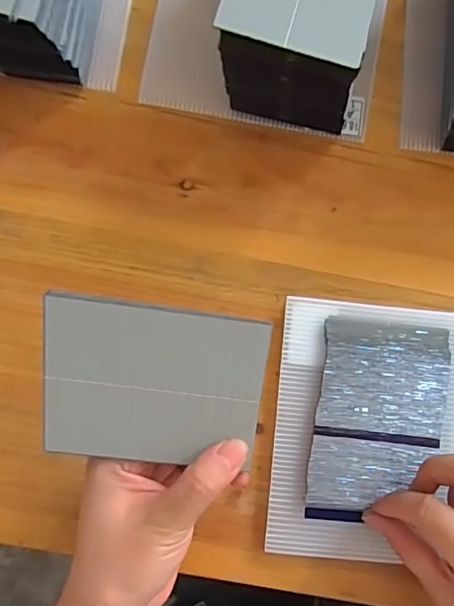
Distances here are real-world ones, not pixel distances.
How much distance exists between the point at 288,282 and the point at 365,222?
0.067 m

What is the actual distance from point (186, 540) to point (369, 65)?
0.340 metres

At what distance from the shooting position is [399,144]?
0.374 meters

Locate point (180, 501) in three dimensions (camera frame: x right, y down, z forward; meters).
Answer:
(-0.021, 0.096, 0.244)

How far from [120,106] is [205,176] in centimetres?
7.7

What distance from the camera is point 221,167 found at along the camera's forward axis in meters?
0.378

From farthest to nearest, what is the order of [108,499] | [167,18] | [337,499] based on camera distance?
[167,18] > [337,499] > [108,499]

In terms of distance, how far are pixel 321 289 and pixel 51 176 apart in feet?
0.647

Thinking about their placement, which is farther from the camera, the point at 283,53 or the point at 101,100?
the point at 101,100

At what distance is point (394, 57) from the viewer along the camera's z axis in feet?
1.272

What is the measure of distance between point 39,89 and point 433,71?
0.275 m

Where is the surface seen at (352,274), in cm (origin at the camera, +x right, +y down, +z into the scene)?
(8.7, -1.8, 35.4)

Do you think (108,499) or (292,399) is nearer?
(108,499)

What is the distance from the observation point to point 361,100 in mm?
381

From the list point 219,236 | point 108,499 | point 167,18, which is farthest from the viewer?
point 167,18

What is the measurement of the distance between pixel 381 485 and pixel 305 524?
5.2cm

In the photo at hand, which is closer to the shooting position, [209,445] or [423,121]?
[209,445]

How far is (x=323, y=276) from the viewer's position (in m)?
0.356

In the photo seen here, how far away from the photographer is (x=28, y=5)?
0.338 meters

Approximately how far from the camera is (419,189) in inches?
14.17

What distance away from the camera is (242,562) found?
1.013 feet

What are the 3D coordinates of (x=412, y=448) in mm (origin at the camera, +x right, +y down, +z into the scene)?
(115, 90, 303)

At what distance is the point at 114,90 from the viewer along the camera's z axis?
395mm
